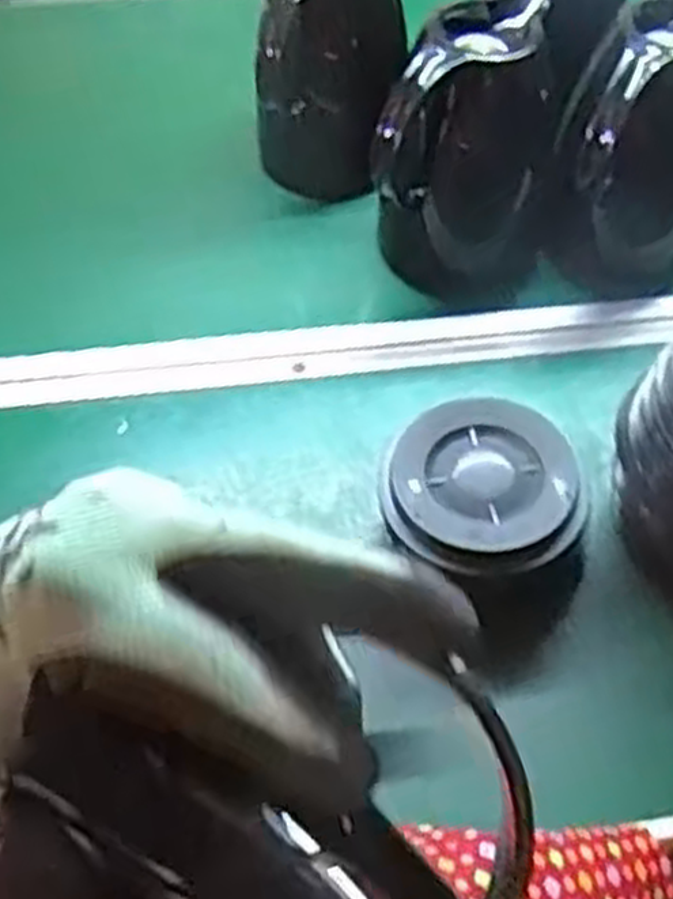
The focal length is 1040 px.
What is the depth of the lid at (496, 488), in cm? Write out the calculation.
Edges: (379, 488), (585, 488)
True span ≈ 12.1 cm
Span in the image = 585 − 379 = 206 px
Depth = focal length × true span ÷ span in the image = 1040 × 12.1 ÷ 206 = 61.1 cm
